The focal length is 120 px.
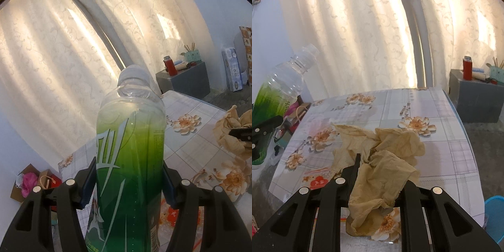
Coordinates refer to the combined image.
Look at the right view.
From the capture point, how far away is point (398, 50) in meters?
0.893

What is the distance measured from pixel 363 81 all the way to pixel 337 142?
92.9 cm

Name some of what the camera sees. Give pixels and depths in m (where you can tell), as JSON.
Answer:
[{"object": "red flask", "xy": [467, 69], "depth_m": 0.673}, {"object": "blue plastic basin", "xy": [500, 217]}, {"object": "grey box-like cabinet", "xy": [478, 102]}, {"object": "counter", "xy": [437, 148], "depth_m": 0.267}, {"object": "pale patterned curtain", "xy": [368, 43], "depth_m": 0.880}]

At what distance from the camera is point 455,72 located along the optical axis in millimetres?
856

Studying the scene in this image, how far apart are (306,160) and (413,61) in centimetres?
105.5

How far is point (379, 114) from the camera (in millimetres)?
422

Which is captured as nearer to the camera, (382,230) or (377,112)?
(382,230)

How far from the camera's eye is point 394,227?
0.152 m

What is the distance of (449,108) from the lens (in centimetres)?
37.1

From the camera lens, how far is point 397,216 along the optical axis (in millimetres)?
168

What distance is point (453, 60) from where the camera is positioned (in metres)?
0.859

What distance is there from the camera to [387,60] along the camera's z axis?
37.65 inches

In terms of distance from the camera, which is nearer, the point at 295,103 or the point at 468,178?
the point at 468,178

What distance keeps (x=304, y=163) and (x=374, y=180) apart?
32.5 centimetres

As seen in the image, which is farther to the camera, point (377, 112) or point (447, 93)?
point (447, 93)

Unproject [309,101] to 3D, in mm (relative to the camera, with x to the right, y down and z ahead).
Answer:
(-759, -274, 1189)

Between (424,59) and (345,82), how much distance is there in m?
0.820

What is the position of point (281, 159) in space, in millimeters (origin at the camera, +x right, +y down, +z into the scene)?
(-358, 122, 340)
